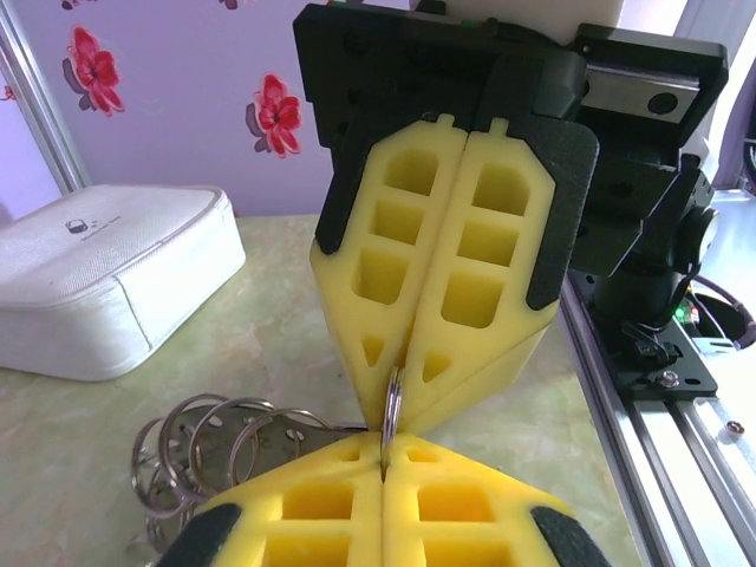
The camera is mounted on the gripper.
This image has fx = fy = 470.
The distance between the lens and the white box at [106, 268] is 41.2cm.
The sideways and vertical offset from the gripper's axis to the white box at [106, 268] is 24.9cm to the left and 11.7cm down.
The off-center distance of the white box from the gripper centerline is 24.9cm to the left.
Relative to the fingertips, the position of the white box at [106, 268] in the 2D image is higher.
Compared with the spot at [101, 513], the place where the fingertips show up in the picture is higher.
